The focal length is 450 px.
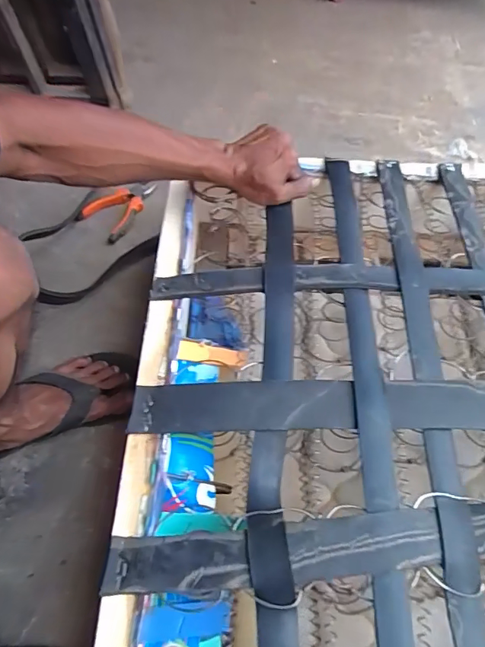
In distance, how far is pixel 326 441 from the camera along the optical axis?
0.543m

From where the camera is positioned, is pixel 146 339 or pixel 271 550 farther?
pixel 146 339

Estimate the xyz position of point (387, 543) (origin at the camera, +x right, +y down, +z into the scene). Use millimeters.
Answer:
(125, 190, 390)

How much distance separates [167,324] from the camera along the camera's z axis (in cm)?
52.9

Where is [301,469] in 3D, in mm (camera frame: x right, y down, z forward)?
(75, 184, 570)

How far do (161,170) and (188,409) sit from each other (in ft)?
0.856

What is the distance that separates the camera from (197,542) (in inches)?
15.79

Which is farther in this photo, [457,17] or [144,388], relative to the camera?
[457,17]

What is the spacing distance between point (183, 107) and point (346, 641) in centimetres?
104.6

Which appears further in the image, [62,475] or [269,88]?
[269,88]

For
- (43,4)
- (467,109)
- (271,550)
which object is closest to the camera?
(271,550)

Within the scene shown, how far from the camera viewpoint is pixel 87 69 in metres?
0.843

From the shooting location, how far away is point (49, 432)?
0.637 meters

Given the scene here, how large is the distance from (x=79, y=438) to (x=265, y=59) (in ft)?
3.120

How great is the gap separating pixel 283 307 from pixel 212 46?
93.7cm

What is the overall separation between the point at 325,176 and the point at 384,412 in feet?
1.205

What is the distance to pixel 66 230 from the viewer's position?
0.855m

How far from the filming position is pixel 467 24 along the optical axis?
1.178 m

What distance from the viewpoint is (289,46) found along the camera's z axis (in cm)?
110.4

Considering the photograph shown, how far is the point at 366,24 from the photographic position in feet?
3.857

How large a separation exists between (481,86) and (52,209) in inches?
39.94

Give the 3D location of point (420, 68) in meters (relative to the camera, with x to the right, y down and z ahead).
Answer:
(0.433, -0.621, 1.102)

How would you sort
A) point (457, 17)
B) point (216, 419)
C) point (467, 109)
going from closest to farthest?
1. point (216, 419)
2. point (467, 109)
3. point (457, 17)
